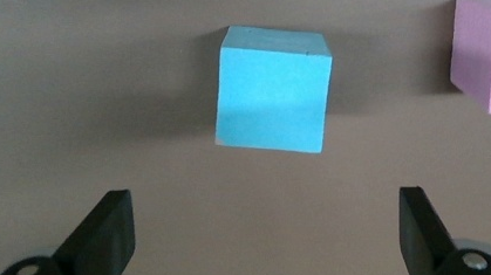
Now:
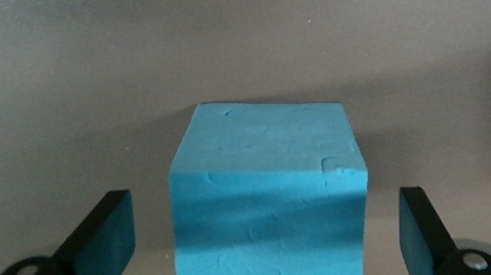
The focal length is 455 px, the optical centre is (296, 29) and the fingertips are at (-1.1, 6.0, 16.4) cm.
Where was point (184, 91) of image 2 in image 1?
[222, 17]
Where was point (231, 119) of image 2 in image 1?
[253, 33]
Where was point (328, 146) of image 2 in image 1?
[311, 47]
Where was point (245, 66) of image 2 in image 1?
[261, 8]
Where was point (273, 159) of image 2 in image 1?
[279, 48]
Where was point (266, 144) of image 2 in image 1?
[275, 43]
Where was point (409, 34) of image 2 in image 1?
out of view
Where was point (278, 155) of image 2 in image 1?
[281, 47]
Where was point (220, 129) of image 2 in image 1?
[247, 35]
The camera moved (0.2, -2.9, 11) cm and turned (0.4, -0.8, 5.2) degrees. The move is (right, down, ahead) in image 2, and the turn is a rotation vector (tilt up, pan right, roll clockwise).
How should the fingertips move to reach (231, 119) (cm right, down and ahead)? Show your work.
Same point in image 1: (253, 33)
Lens distortion: small
Without the rotation = (253, 33) rotated by (-0.4, 0.8, -5.2) degrees = (260, 40)
Shift in y = 40 - 119 = -79 px
Pixels from centre = 40 - 29 = 11 px
Depth = (focal length * move down - pixels from centre * move ahead) / shift = (455 * (-2.9) - 11 * 11) / (-79) = (-1319.5 - 121) / (-79) = -1440.5 / (-79) = 18.2 cm
Right of the camera = (x - centre x) * depth / focal length = (231 - 296) * 18.2 / 455 = -2.6 cm
Down from the camera = (y - centre y) * depth / focal length = (119 - 29) * 18.2 / 455 = 3.6 cm
From the fingertips = (right, down, depth) - fingertips = (-2.6, 3.6, 18.2) - (-1.1, 6.0, 16.4) = (-1.5, -2.4, 1.8) cm
Between the fingers? no
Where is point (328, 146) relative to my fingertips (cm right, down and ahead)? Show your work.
Same point in image 1: (311, 47)
Lens distortion: small
Without the rotation = (311, 47) rotated by (-0.4, 0.8, -5.2) degrees = (319, 48)
Shift in y = 48 - 146 = -98 px
Pixels from centre = 48 - 29 = 19 px
Depth = (focal length * move down - pixels from centre * move ahead) / shift = (455 * (-2.9) - 19 * 11) / (-98) = (-1319.5 - 209) / (-98) = -1528.5 / (-98) = 15.6 cm
Right of the camera = (x - centre x) * depth / focal length = (328 - 296) * 15.6 / 455 = 1.1 cm
Down from the camera = (y - centre y) * depth / focal length = (146 - 29) * 15.6 / 455 = 4.0 cm
From the fingertips = (right, down, depth) - fingertips = (1.1, 4.0, 15.6) - (-1.1, 6.0, 16.4) = (2.2, -2.0, -0.8) cm
Between the fingers? no
